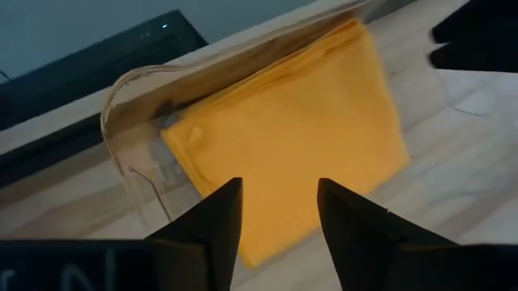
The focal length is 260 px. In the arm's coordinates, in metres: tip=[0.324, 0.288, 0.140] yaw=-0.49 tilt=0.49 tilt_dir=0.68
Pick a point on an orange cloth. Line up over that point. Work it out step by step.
Orange cloth: at (299, 125)
Where the gripper would land: (241, 182)
Offset right in the picture ≈ 0.054 m
Offset up in the picture ≈ 0.055 m
Picture right, in the arm's axes = (cos(yaw), sin(yaw)) = (cos(-0.49), sin(-0.49)) = (0.882, -0.471)
Picture up, in the arm's axes = (-sin(yaw), cos(yaw)) = (0.471, 0.882)
Move = offset right * picture right + offset up * picture up = 0.054 * (0.882, -0.471) + 0.055 * (0.471, 0.882) = (0.074, 0.023) m
Target = tip + move = (0.324, 0.288) + (0.074, 0.023) = (0.398, 0.311) m
Length of the move = sqrt(0.074^2 + 0.023^2) = 0.077 m
Already lined up (within 0.02 m)? 0.077 >= 0.02, so no
